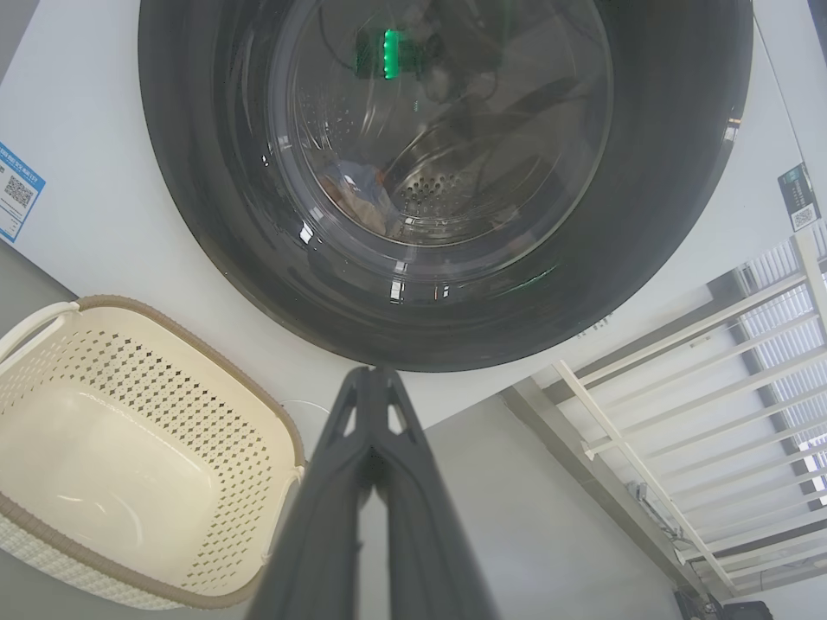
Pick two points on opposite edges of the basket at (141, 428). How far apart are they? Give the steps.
True size ≈ 24.6 cm
Edges: (60, 578), (192, 336)
Size in the image = √((192 - 60)² + (578 - 336)²) = 276 px
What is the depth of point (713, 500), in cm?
213.9
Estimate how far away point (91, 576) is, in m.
0.317
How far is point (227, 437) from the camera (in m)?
0.537
